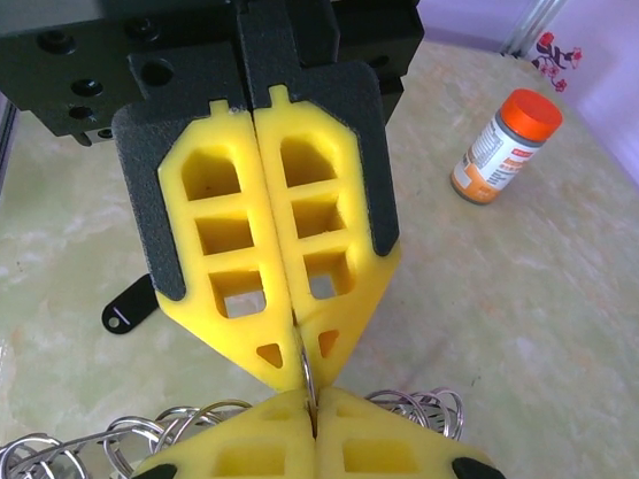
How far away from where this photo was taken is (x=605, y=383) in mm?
380

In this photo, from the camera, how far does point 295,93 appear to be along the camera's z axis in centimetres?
8.7

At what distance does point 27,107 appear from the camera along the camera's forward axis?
0.325ft

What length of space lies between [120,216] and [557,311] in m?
0.385

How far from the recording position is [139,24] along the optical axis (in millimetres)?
86

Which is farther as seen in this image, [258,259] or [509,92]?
[509,92]

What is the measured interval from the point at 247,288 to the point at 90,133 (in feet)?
0.216

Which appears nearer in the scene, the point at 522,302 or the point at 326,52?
the point at 326,52

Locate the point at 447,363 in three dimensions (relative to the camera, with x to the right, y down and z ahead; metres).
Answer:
(0.097, 0.094, 0.343)

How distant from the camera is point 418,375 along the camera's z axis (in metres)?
0.329

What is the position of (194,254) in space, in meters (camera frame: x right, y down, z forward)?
(-0.024, 0.003, 0.086)

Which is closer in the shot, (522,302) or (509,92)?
(522,302)

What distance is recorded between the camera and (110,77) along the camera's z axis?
0.097 metres

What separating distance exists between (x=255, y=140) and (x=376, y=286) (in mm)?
39

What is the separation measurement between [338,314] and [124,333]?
0.752 feet

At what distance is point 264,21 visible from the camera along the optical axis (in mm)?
86

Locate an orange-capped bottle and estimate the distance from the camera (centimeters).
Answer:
(505, 144), 41.2 centimeters

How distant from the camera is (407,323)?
0.353 metres
